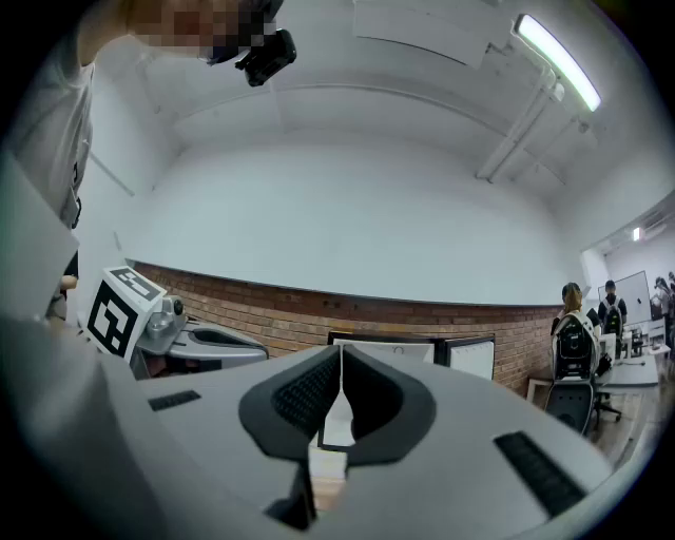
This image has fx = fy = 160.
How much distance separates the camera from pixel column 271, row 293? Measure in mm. It's 976 mm away.
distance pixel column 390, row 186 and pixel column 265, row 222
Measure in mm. My estimate is 944 mm.
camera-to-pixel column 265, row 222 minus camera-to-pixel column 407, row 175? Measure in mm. Roughly -170 mm.
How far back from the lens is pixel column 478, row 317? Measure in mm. I'd say 930 mm.
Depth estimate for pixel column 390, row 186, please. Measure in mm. Approximately 1099 mm.
